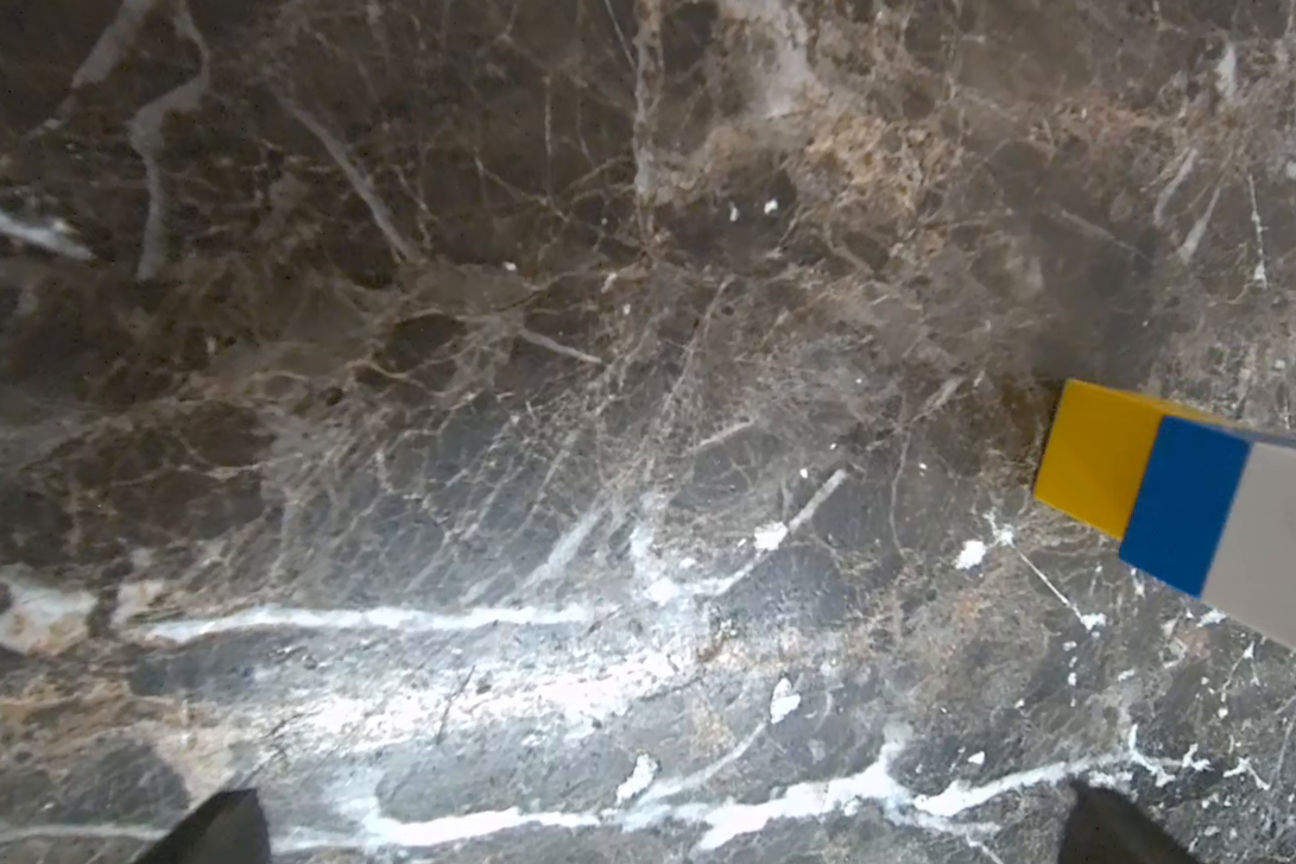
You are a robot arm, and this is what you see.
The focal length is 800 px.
At full length, the blue block at (1199, 456) measures close to three centimetres.
Along the camera's viewing axis, the blue block at (1199, 456) is seventeen centimetres out.
